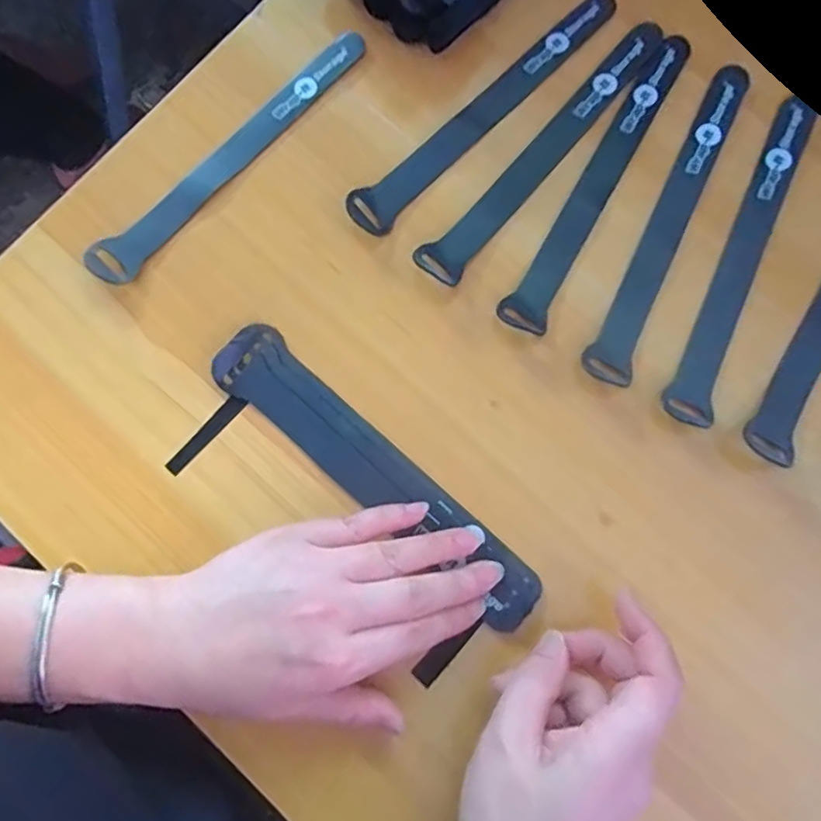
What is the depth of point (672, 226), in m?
0.333
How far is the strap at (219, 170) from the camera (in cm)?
34.3
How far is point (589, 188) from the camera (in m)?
0.338
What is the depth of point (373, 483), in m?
0.306
